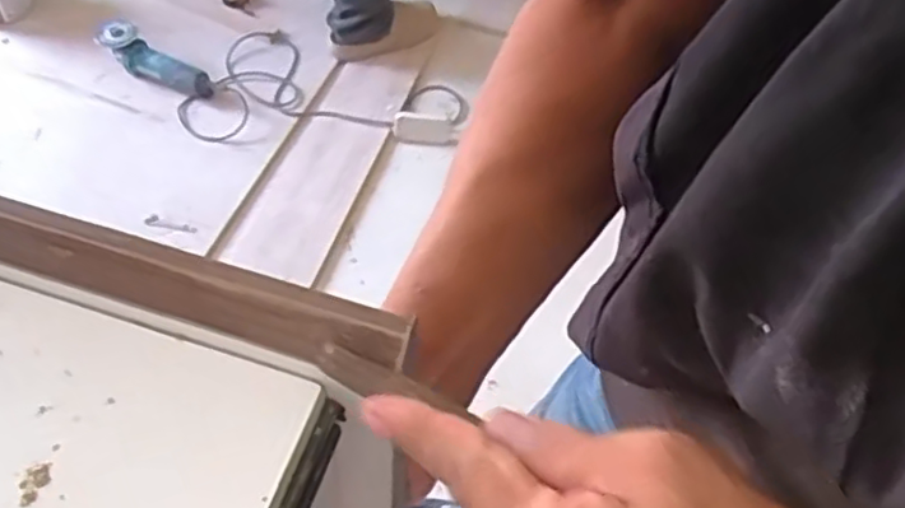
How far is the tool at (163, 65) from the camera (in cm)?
179.6
